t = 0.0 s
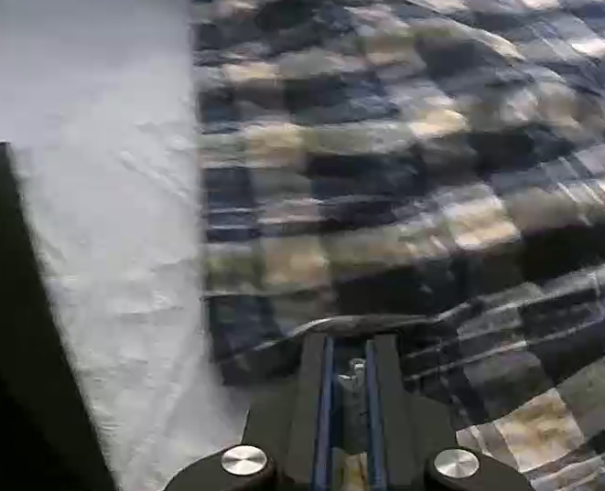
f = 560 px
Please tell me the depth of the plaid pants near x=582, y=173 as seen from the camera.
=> 15.2 centimetres
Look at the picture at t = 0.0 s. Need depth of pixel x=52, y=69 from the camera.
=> 19.1 centimetres
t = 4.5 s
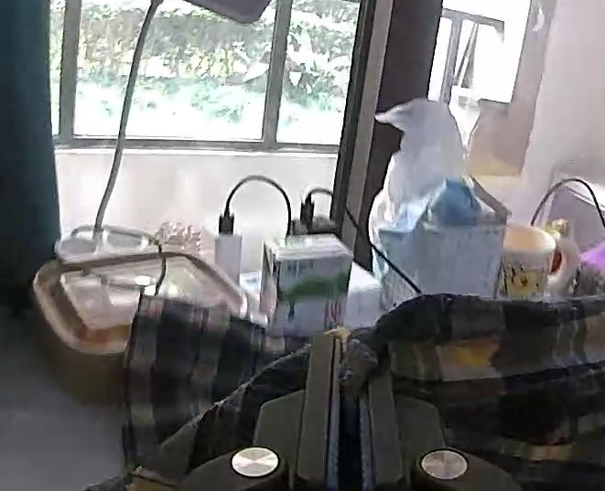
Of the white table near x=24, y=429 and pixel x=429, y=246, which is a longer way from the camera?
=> pixel x=429, y=246
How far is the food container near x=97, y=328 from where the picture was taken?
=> 37.6 centimetres
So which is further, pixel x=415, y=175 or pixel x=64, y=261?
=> pixel x=415, y=175
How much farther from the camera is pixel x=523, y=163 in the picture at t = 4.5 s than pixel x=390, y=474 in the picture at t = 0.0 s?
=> 230.3 centimetres
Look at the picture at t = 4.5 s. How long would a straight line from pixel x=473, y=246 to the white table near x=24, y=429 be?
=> 42.0 centimetres
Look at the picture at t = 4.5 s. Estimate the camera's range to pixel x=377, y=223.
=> 56.6 centimetres
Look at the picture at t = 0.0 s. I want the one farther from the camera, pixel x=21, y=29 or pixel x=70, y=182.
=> pixel x=21, y=29
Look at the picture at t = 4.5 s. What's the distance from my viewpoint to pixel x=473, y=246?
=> 52.1 centimetres
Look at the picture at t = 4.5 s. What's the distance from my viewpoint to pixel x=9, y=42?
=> 35.5 centimetres
